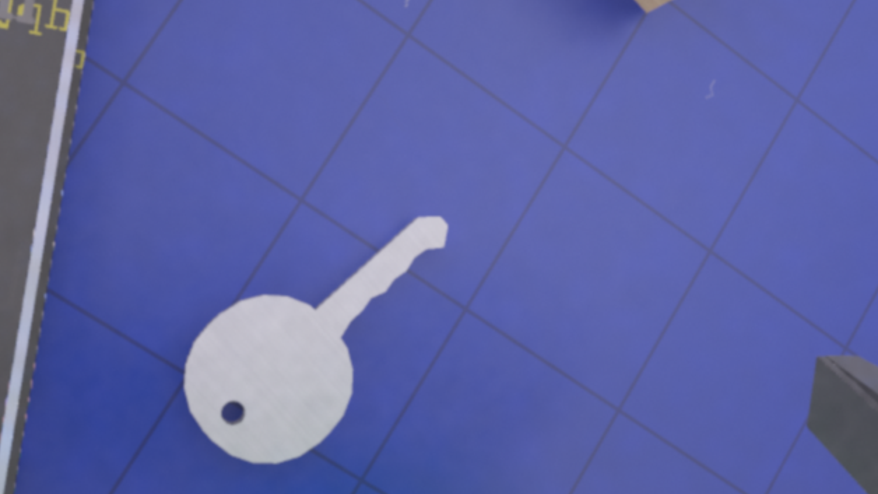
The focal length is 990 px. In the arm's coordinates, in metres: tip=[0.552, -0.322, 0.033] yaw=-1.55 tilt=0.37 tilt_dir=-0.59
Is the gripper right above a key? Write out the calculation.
Key: pixel (290, 358)
Going straight down, the gripper lands at: (336, 361)
Error right in the image: about -0.008 m
Error up in the image: about 0.000 m
Image right, in the arm's axes = (cos(yaw), sin(yaw)) = (cos(-1.55), sin(-1.55)) = (0.021, -1.000)
Image up, in the arm's axes = (-sin(yaw), cos(yaw)) = (1.000, 0.021)
Move = error right * image right + error up * image up = -0.008 * (0.021, -1.000) + 0.000 * (1.000, 0.021) = (0.000, 0.008) m
New position = tip + move = (0.552, -0.322) + (0.000, 0.008) = (0.552, -0.314) m
Length of the move = sqrt(0.000^2 + 0.008^2) = 0.008 m
Lined up (within 0.02 m)? 0.008 < 0.02, so yes
